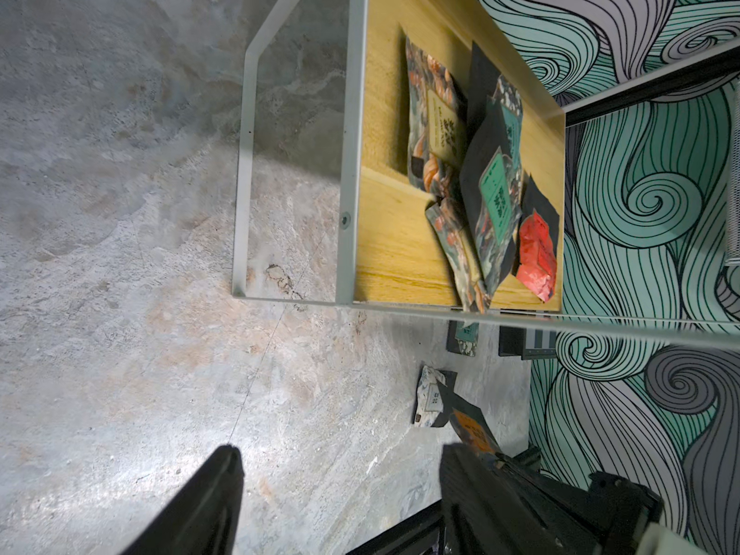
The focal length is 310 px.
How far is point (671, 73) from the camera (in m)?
0.61
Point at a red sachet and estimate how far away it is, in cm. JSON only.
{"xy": [537, 272], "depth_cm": 25.5}
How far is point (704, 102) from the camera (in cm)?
58.4
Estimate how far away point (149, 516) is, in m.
0.23
